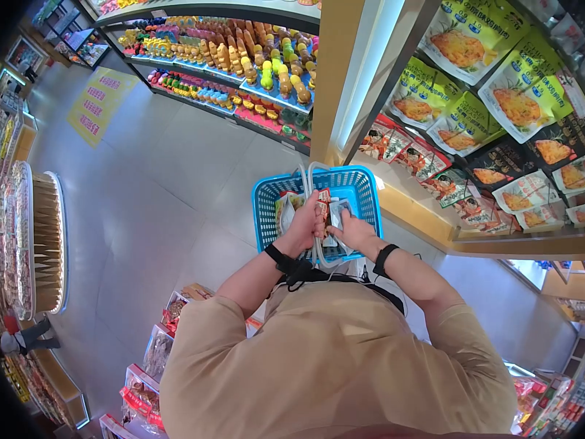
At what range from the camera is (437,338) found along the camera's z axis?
0.282 metres

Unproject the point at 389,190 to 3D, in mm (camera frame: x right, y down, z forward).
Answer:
(622, -181, 1341)

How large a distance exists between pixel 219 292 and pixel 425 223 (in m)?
1.425

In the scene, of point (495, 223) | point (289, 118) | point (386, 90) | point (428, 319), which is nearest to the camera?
point (428, 319)

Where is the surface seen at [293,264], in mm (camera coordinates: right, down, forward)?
(1, 100, 494)

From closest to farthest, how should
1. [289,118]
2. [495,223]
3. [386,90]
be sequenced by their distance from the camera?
[386,90]
[495,223]
[289,118]

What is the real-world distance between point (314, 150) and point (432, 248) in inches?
47.35

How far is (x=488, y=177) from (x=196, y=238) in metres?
1.746

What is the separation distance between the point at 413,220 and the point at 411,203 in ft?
0.403

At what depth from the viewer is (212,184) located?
1.582m

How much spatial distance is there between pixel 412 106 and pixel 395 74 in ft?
0.542

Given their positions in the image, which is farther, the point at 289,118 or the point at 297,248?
the point at 289,118

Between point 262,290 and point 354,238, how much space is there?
0.869 feet

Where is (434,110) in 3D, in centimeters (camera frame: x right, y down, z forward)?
(40.2, -30.8, 49.0)

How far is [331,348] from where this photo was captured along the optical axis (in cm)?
25.8

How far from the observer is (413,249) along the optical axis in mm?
1506

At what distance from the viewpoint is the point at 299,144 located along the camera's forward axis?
1.410 meters

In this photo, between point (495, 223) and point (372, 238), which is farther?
point (495, 223)

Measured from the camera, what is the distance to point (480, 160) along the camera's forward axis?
19.78 inches

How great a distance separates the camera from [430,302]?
0.359 m

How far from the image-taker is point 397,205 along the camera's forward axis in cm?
135.0

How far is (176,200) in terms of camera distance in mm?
1578

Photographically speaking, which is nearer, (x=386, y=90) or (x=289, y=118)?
(x=386, y=90)
